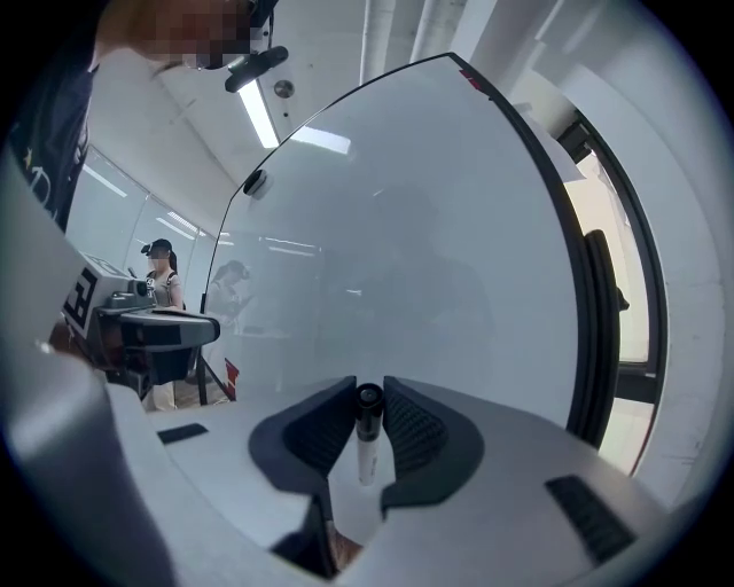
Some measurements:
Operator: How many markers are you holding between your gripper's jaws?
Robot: You are holding one marker.
Operator: Less than 110 centimetres between the lens and pixel (254, 147)? Write 1 for yes and 0 for no.
Robot: 0
Operator: From the camera, how far is pixel (275, 274)?
Robot: 30.7 centimetres.
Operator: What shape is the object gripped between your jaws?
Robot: It is a slim cylinder.
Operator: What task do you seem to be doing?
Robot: Writing on or wiping a whiteboard
Operator: From this vantage point, how far off is pixel (276, 248)?
Robot: 32.4 centimetres.
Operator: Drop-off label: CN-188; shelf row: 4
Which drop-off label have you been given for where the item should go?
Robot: The drop-off label is CN-188.
Operator: is the whiteboard at (436, 253) nearer to camera compared to pixel (489, 382)
Write 1 for yes and 0 for no.
Robot: 0
